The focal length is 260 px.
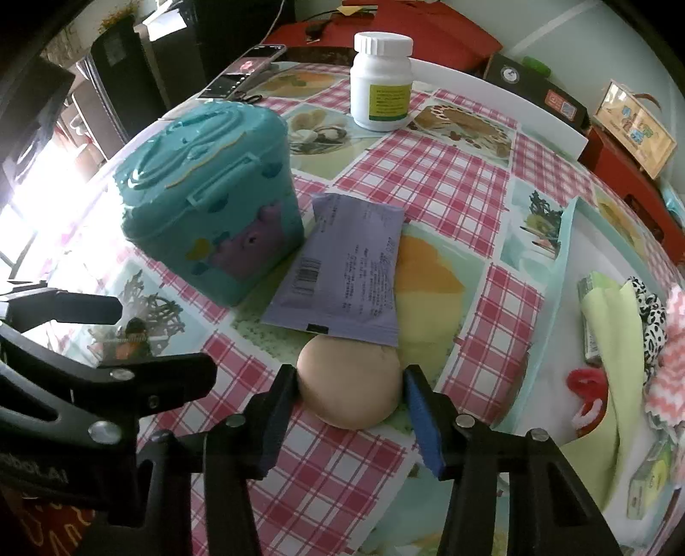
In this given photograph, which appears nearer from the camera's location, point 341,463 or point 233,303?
point 341,463

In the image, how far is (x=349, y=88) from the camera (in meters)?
0.269

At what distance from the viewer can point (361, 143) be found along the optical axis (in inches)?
8.29

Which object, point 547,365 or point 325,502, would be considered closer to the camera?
point 325,502

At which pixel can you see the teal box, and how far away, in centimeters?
(206, 193), 7.4 centimeters

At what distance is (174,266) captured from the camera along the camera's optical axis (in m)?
0.092

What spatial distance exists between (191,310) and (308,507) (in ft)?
0.428

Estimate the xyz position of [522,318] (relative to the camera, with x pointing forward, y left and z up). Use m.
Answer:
(0.137, -0.108, -0.010)

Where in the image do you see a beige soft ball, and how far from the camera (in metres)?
[349,385], 0.109 metres

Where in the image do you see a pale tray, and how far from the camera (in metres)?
[552,300], 0.116 metres

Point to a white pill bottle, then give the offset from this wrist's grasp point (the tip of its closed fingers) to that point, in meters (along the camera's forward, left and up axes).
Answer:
(381, 81), offset (0.038, -0.029, 0.227)

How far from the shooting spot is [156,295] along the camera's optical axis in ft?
0.485

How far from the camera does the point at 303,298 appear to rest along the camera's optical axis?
0.398 feet

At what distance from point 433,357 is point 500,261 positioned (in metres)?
0.085

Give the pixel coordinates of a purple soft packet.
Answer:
(343, 274)

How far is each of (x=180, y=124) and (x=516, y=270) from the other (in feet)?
0.702

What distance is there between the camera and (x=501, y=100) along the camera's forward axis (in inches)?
10.49

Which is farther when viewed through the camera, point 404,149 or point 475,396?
point 404,149

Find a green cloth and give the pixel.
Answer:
[612,334]

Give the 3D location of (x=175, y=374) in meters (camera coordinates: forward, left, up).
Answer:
(0.074, 0.059, -0.025)

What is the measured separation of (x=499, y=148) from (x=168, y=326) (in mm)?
347

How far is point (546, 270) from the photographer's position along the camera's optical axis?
15.2 cm

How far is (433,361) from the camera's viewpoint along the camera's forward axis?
0.129 meters
